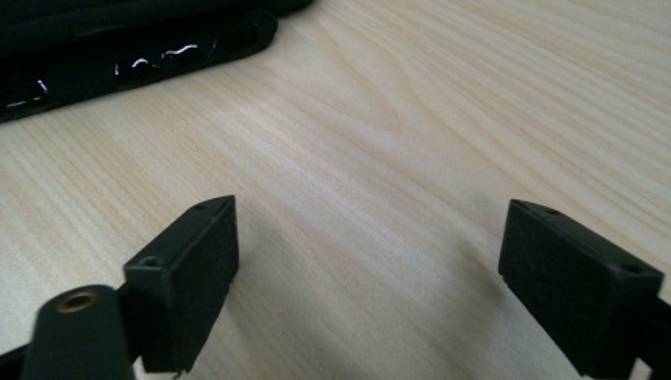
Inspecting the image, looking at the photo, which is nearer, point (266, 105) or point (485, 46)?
point (266, 105)

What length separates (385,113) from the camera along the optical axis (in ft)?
0.436

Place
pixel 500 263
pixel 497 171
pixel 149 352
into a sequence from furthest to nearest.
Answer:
1. pixel 497 171
2. pixel 500 263
3. pixel 149 352

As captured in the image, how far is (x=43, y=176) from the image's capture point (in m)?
0.114

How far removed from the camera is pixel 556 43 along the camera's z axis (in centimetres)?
15.5

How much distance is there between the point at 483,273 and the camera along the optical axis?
0.109m

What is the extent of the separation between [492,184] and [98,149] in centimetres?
14.0

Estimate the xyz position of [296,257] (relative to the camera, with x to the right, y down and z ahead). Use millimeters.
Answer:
(-12, 21, 107)

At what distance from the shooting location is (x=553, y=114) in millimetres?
137

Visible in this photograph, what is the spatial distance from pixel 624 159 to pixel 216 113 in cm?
15.6

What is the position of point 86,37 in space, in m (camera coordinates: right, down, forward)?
(-0.085, -0.053, 0.117)

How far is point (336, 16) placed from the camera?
15.4 centimetres

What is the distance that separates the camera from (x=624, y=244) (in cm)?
11.6

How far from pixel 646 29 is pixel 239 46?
0.620ft

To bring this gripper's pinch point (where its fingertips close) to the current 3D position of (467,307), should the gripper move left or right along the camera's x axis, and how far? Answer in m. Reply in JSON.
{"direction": "right", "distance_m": 0.031}

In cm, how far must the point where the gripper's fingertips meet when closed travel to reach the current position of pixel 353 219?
0.3

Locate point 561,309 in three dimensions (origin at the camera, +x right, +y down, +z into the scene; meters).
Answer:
(0.049, 0.025, 0.073)

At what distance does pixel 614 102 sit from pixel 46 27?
213mm

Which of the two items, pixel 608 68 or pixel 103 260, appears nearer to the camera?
pixel 103 260

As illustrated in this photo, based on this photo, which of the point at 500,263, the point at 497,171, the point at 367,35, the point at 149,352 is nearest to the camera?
the point at 149,352

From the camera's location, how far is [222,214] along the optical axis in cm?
8.0

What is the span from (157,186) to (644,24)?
0.748 ft

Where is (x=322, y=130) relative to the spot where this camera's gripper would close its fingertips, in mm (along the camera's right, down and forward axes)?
(-13, -31, 15)

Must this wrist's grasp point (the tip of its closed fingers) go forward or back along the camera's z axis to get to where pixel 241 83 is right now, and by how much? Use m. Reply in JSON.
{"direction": "forward", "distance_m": 0.023}

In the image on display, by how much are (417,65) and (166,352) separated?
0.133 meters

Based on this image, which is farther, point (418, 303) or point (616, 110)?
point (616, 110)

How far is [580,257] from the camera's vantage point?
6.8 cm
